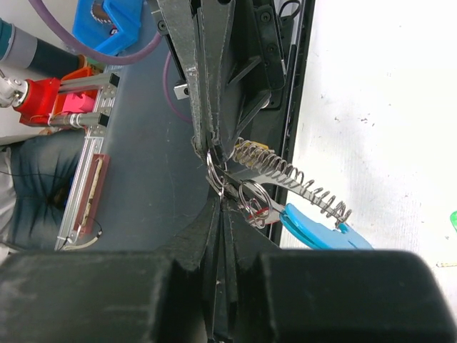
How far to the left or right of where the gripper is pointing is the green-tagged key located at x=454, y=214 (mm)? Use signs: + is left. -301
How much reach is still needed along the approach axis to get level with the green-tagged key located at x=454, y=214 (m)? 0.109
